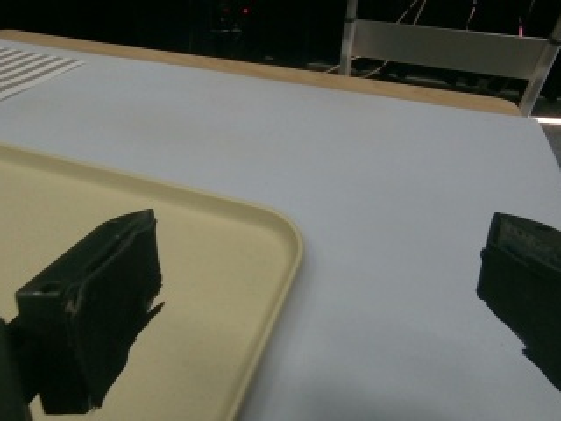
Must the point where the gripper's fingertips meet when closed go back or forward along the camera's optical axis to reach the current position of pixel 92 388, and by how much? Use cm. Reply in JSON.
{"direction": "back", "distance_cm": 4.7}

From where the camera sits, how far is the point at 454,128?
33.9 cm

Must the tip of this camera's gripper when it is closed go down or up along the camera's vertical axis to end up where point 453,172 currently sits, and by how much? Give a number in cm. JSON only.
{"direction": "up", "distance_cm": 3.5}

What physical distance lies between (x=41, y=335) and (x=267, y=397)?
11.7 centimetres

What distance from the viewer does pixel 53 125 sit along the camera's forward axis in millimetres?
336

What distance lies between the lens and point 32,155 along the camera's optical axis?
0.274 m

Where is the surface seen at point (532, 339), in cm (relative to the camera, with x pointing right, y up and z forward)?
(5.2, -2.7, 7.8)

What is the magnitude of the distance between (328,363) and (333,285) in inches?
1.76

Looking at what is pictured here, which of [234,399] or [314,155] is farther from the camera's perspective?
[314,155]

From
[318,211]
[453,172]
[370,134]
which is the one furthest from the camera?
[370,134]

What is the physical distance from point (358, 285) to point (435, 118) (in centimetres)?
22.2

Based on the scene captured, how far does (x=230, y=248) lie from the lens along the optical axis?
0.721 feet

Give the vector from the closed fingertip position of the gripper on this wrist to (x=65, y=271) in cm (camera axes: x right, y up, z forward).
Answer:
(-4.6, -0.4, -4.6)

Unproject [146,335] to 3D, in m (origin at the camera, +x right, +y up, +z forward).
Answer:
(-0.062, -0.058, 0.176)

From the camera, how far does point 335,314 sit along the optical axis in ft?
0.622

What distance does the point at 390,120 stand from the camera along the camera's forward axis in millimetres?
351

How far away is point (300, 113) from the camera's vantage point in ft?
1.180

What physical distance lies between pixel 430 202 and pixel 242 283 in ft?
0.463

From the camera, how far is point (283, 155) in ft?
0.989

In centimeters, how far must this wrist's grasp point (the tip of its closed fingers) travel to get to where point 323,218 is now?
13.4

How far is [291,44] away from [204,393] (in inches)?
71.48

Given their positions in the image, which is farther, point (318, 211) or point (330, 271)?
point (318, 211)

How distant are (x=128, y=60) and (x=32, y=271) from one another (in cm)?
34.7

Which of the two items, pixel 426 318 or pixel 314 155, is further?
pixel 314 155

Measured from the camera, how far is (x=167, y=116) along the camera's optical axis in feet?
1.155

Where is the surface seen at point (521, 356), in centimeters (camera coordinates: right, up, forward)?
(11.0, -6.7, 17.3)

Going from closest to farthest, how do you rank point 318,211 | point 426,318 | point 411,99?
point 426,318 < point 318,211 < point 411,99
